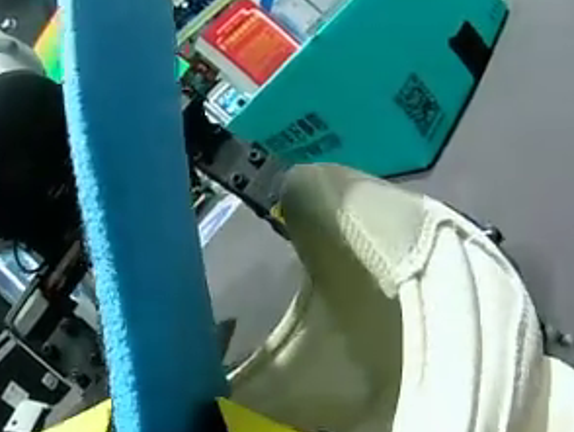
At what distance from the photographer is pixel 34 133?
0.126m

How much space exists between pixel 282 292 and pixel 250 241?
23.4 centimetres

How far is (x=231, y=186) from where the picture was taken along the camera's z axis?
16.6 cm

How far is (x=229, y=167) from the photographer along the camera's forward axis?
0.548 ft

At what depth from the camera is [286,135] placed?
46.1 centimetres

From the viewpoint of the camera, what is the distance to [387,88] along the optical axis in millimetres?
320

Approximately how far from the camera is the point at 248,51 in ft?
23.054

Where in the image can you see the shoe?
(434, 333)

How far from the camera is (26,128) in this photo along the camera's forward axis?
122mm

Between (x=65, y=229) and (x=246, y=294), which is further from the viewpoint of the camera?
(x=246, y=294)

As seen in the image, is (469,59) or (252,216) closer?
(469,59)

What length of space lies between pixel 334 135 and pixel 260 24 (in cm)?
733.6

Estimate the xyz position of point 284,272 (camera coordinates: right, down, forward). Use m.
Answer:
(-0.002, 0.057, 0.423)

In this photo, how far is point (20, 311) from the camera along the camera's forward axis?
0.508ft

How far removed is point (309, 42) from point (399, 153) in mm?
119

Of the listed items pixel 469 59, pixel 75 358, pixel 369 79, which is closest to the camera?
pixel 75 358

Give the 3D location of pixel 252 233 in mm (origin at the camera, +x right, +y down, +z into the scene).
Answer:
(-53, 27, 637)

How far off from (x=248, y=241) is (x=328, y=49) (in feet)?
1.213
